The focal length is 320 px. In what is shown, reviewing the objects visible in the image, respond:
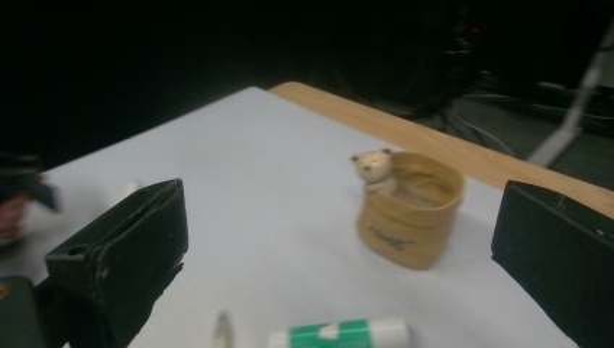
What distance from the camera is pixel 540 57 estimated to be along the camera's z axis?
171.3 cm

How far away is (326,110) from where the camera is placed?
0.566m

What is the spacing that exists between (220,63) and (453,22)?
4.313ft

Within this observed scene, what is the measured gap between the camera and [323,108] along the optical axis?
22.73 inches

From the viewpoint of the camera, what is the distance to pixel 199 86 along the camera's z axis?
2.882ft

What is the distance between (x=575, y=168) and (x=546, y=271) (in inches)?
62.22

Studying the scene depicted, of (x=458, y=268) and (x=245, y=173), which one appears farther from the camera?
(x=245, y=173)

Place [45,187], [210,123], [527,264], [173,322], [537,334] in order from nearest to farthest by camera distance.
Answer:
1. [527,264]
2. [537,334]
3. [173,322]
4. [45,187]
5. [210,123]

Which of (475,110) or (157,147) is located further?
(475,110)

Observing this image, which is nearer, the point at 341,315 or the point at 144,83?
the point at 341,315

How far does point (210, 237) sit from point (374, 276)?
0.560 feet

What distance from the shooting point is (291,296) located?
268mm

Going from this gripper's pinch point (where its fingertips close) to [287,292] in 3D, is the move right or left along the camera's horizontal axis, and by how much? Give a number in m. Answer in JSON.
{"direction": "left", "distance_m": 0.025}

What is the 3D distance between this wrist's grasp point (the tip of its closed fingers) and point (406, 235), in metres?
0.160

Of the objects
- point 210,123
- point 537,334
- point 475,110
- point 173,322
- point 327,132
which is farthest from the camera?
point 475,110

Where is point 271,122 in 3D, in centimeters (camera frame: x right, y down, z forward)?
(-5.7, -8.3, 51.4)

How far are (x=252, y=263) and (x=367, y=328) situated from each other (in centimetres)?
12.6

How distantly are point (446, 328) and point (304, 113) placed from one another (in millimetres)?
379

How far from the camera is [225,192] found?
386 mm

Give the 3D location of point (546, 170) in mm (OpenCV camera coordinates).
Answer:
(295, -4, 384)

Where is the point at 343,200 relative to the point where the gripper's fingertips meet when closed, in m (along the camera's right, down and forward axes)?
(0.033, 0.024, 0.241)

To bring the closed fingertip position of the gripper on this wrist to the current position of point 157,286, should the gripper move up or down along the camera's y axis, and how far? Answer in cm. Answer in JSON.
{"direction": "down", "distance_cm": 2.0}

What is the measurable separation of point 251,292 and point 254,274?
0.018 meters

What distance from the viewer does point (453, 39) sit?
1.649 meters

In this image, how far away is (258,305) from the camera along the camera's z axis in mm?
264

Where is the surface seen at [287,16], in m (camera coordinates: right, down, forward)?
(-0.073, -0.601, 1.202)

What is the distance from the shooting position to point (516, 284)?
0.834ft
